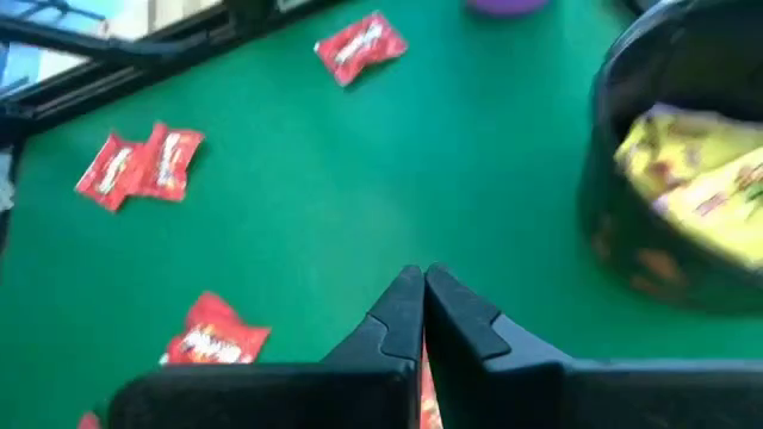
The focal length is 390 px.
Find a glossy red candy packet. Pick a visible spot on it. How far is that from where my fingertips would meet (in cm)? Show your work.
Where the fingertips would meet: pixel (424, 280), depth ≈ 10.9 cm
Glossy red candy packet: pixel (173, 143), depth ≈ 42.5 cm
Ahead = object depth - fingertip depth = 42.5 - 10.9 = 31.6 cm
Right of the fingertips ≈ -24.7 cm
Down from the fingertips ≈ -9.7 cm
Total distance = sqrt(ahead^2 + right^2 + down^2) = sqrt(31.6^2 + (-24.7)^2 + (-9.7)^2) = 41.3 cm
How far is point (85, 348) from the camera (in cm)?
36.5
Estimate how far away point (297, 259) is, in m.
0.351
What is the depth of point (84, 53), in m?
0.445
